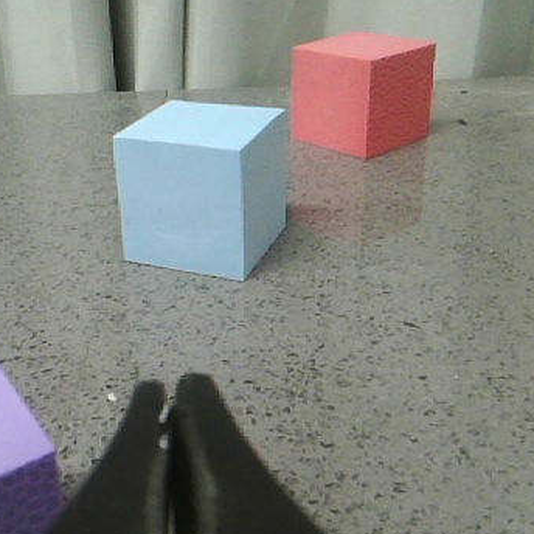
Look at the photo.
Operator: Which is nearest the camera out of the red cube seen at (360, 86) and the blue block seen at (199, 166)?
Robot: the blue block
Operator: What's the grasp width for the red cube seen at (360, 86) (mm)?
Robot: 84 mm
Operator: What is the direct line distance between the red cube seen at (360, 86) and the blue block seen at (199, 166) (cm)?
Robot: 16.7 cm
